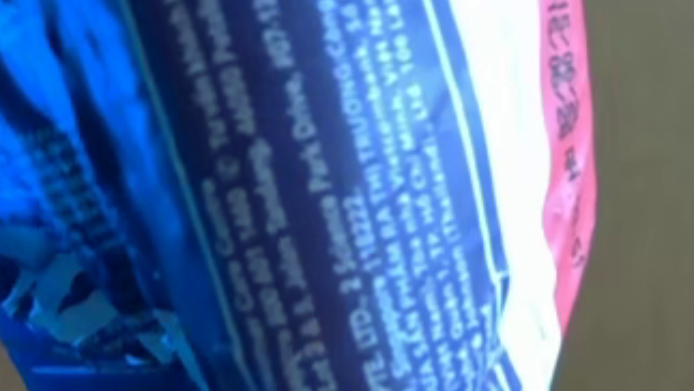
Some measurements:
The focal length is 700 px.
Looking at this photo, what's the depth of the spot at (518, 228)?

Roughly 6.9 cm from the viewpoint.

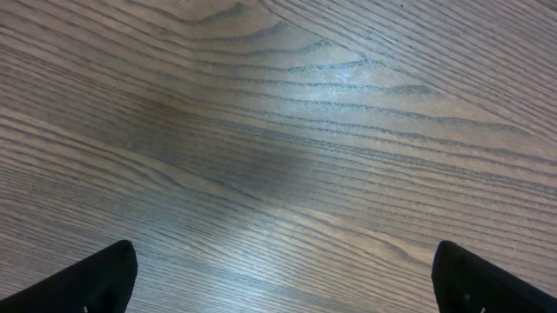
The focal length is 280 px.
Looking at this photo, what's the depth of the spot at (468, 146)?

Roughly 22.7 cm from the viewpoint.

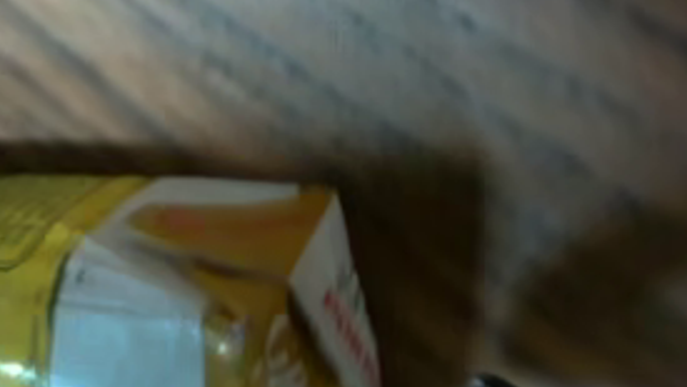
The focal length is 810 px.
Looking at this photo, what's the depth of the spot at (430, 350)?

Roughly 11.4 cm from the viewpoint.

